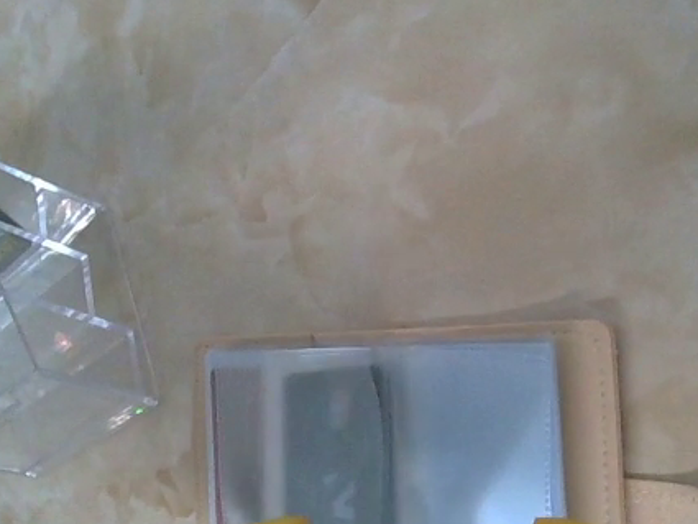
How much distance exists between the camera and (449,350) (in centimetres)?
18.4

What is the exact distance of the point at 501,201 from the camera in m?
0.186

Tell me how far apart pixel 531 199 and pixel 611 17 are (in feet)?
0.172

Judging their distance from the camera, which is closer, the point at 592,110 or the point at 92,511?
the point at 592,110

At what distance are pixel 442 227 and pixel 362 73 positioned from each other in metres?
0.062

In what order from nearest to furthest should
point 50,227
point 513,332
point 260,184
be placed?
point 513,332 → point 260,184 → point 50,227

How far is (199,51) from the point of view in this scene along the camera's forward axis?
0.894 ft

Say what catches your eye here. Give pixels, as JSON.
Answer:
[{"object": "dark grey credit card", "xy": [339, 513]}, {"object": "clear plastic box", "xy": [17, 342]}]

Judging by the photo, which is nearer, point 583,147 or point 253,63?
point 583,147

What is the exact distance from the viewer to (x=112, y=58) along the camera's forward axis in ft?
1.016

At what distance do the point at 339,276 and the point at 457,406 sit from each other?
0.064 metres

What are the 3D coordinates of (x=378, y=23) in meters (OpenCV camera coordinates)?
(0.010, -0.078, 0.218)

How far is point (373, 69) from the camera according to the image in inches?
8.58

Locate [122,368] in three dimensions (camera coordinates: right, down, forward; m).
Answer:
(-0.097, 0.047, 0.288)

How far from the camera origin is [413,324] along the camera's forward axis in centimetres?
20.1

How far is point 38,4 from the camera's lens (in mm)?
351

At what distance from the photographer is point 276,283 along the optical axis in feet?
0.780

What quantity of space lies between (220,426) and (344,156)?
0.345 feet
